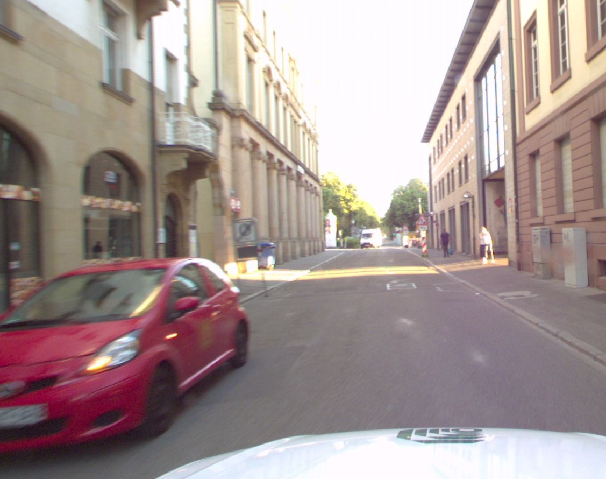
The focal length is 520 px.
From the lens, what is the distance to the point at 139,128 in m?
15.1

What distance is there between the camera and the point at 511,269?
59.3 ft

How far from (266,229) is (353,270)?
6899 mm

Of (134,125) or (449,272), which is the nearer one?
(134,125)

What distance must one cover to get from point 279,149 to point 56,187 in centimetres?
2272

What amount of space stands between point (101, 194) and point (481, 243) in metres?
15.3

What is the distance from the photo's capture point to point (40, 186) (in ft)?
37.2

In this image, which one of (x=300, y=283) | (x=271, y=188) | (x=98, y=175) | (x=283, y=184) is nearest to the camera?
(x=98, y=175)

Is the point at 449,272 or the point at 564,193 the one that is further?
the point at 449,272

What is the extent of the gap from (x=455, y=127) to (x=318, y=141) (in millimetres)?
24786

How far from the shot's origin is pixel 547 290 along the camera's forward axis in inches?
457

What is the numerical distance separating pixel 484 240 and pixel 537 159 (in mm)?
7504

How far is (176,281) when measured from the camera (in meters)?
5.71

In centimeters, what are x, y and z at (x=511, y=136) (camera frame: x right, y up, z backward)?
(798, 392, -1873)

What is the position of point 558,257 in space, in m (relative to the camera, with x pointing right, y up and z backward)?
(7.30, -0.54, -13.71)

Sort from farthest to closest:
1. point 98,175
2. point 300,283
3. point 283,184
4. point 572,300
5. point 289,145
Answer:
point 289,145, point 283,184, point 300,283, point 98,175, point 572,300

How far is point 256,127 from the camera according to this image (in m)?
27.5

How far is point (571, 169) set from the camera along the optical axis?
41.0 ft

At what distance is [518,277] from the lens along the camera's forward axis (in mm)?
15132

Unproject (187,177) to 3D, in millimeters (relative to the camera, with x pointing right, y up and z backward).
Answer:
(-3431, 1951, -18114)

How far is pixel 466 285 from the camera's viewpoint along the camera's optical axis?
15329 millimetres

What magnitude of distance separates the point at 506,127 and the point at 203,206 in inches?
540

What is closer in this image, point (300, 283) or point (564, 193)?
point (564, 193)
